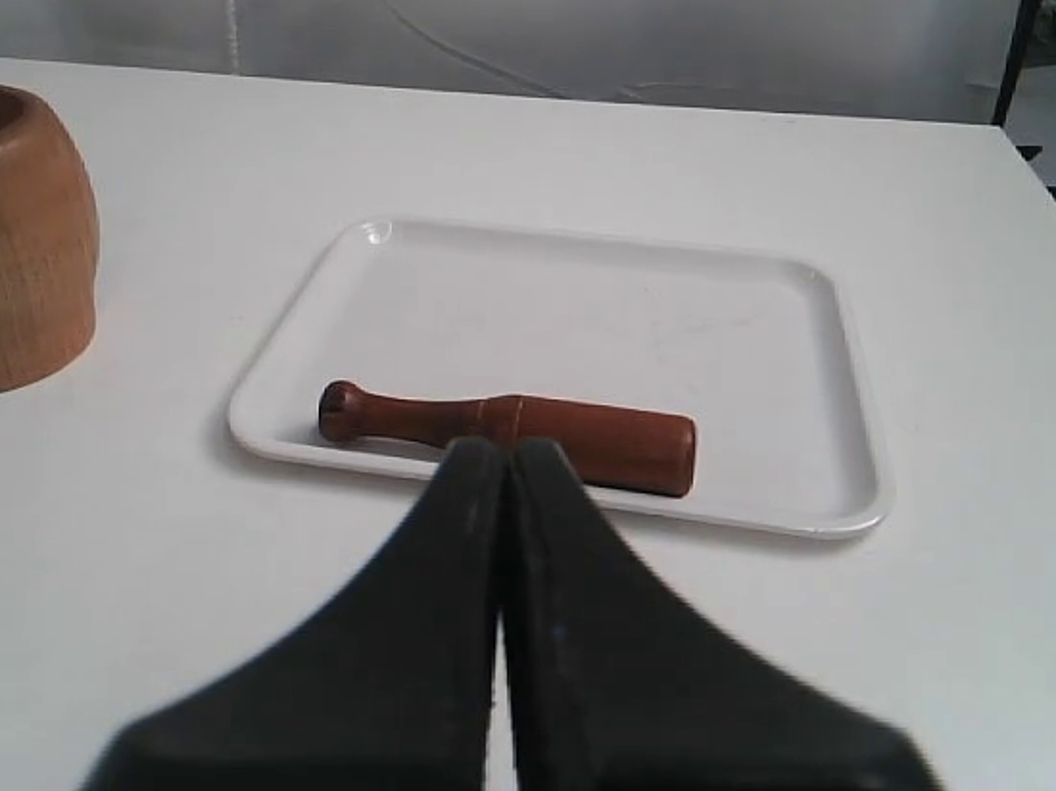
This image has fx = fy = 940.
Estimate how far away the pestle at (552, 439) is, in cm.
36.9
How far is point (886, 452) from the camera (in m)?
0.386
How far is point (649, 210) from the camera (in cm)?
57.6
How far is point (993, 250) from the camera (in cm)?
54.7
